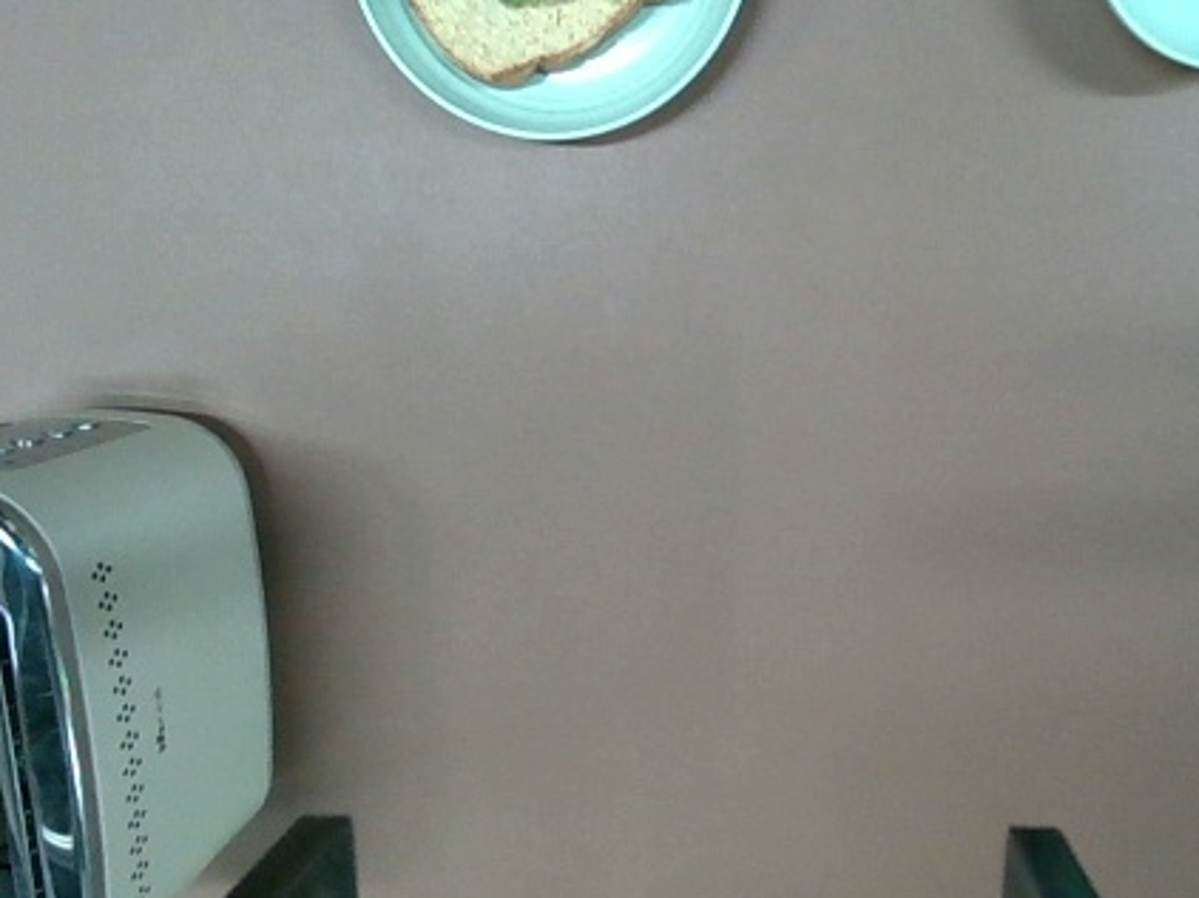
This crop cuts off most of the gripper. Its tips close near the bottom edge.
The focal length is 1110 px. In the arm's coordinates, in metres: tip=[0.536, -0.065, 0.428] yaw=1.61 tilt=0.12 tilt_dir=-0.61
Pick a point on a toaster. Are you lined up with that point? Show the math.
Toaster: at (44, 578)
Where the gripper would land: (788, 440)
Error right in the image: about -0.297 m
Error up in the image: about -0.026 m
Image right, in the arm's axes = (cos(yaw), sin(yaw)) = (cos(1.61), sin(1.61)) = (-0.039, 0.999)
Image up, in the arm's axes = (-sin(yaw), cos(yaw)) = (-0.999, -0.039)
Move = error right * image right + error up * image up = -0.297 * (-0.039, 0.999) + (-0.026) * (-0.999, -0.039) = (0.038, -0.296) m
Target = tip + move = (0.536, -0.065) + (0.038, -0.296) = (0.574, -0.361) m
Distance to move = sqrt(0.038^2 + (-0.296)^2) = 0.298 m
Lined up (within 0.02 m)? 0.298 >= 0.02, so no
